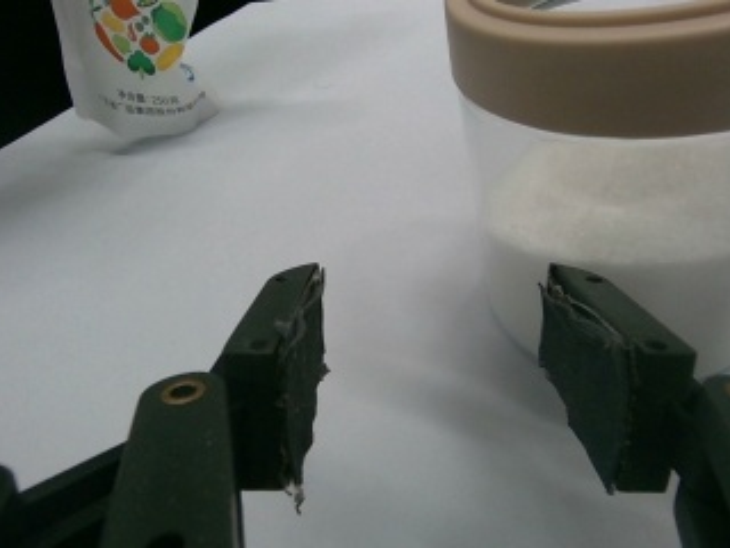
Looking at the spot at (172, 42) and the spot at (712, 108), the camera sits closer to the spot at (712, 108).
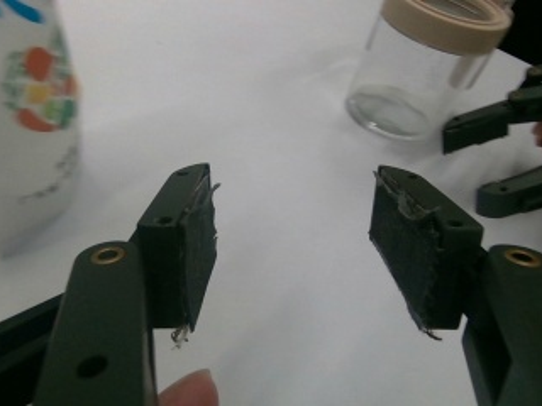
Looking at the spot at (163, 19) and the spot at (226, 198), the camera sits closer to the spot at (226, 198).
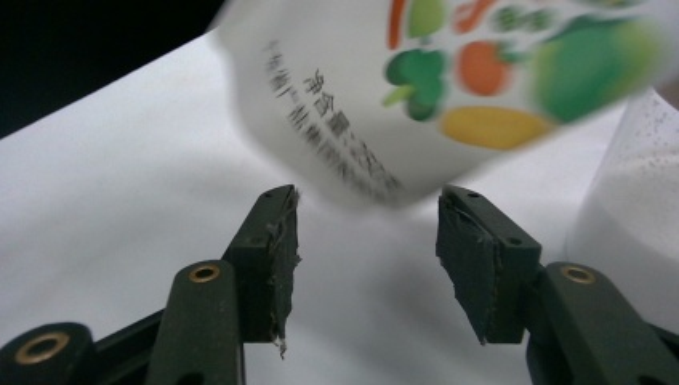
Looking at the spot at (146, 353) and the spot at (652, 215), the camera sits closer to the spot at (146, 353).
